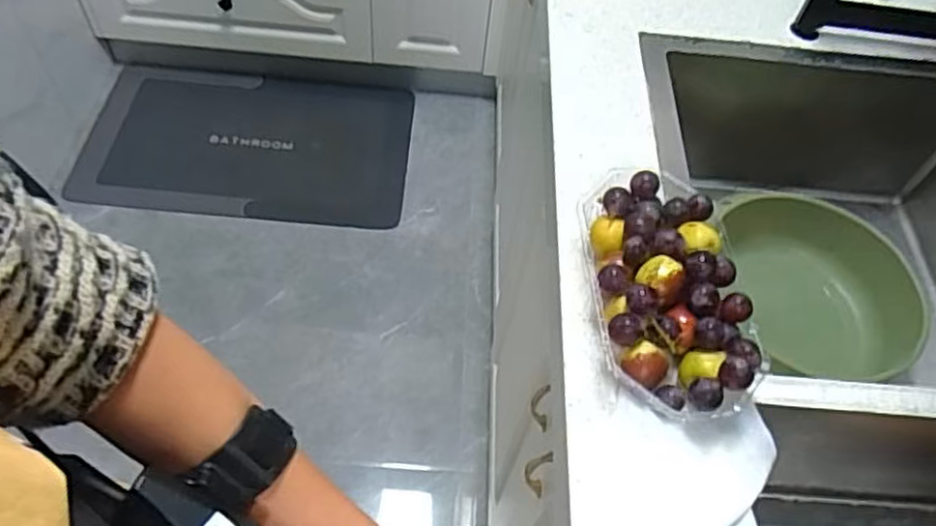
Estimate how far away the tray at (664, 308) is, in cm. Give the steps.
Opposite edges: (632, 169), (701, 415)
True size ≈ 19.5 cm
Size in pixels = √((701 − 632)² + (415 − 169)²) = 255 px
Focal length ≈ 700 px
Depth = focal length × true size ÷ size in pixels = 700 × 19.5 ÷ 255 = 53.5 cm
